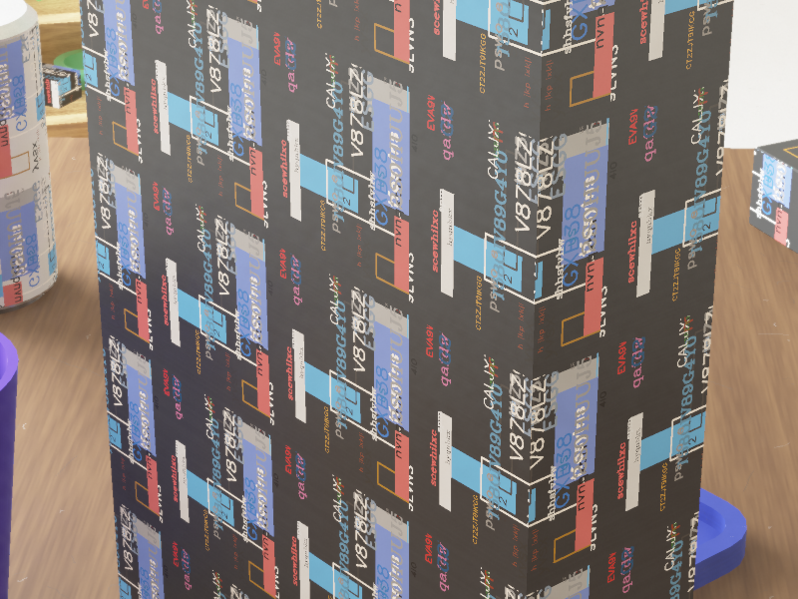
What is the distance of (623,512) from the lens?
516mm

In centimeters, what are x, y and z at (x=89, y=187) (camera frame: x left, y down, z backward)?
(14.5, -5.3, -101.2)

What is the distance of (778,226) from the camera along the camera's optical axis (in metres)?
0.950

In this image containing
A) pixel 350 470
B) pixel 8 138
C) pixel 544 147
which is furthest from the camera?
pixel 8 138

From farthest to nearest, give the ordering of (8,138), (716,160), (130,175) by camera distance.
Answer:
(8,138)
(130,175)
(716,160)

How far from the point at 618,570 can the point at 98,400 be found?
0.344 meters

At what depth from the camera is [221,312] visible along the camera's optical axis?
572 millimetres

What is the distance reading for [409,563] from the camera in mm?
536

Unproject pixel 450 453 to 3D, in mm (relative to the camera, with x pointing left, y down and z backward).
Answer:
(-12, 36, -510)

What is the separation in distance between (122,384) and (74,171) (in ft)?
1.372

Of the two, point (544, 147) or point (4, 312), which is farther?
point (4, 312)

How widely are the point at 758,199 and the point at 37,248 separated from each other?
31.8 cm

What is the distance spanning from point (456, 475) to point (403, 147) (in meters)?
0.080

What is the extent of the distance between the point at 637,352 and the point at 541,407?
31mm

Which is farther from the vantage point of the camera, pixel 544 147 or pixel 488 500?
pixel 488 500

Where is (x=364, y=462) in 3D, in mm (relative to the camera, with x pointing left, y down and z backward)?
(9, 41, -539)

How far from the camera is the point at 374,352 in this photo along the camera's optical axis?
1.714ft

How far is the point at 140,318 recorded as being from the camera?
60.8 centimetres

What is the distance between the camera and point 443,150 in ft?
1.572

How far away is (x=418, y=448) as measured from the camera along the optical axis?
0.519 meters

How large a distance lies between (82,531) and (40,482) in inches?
1.50

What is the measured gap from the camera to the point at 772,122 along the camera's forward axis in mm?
3155
